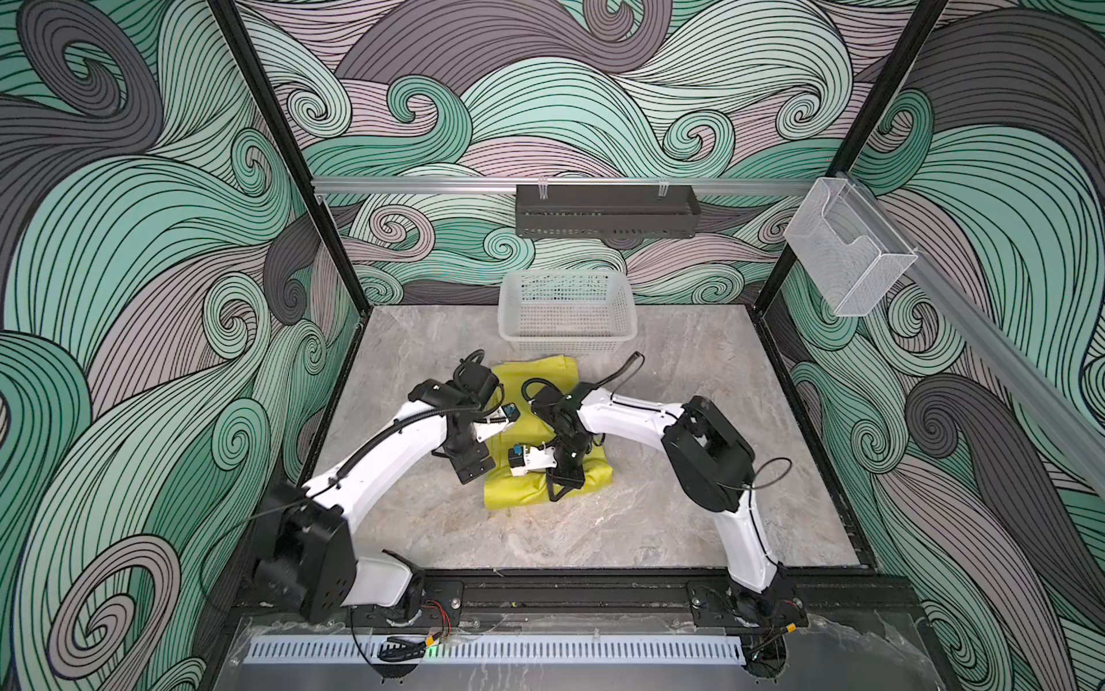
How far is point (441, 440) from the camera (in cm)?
56.6
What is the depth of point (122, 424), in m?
0.558
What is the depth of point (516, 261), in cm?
116.3
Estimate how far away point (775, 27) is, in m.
0.761
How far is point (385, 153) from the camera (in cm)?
93.5
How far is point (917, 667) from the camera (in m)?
0.688
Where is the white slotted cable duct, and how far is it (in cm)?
(259, 649), 71.0 cm
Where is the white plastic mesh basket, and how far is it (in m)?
(590, 309), 1.215 m
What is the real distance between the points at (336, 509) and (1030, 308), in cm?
93.5
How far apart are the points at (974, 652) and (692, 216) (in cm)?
88.6
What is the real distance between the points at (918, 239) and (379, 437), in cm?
96.1
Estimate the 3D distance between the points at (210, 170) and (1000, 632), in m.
1.444
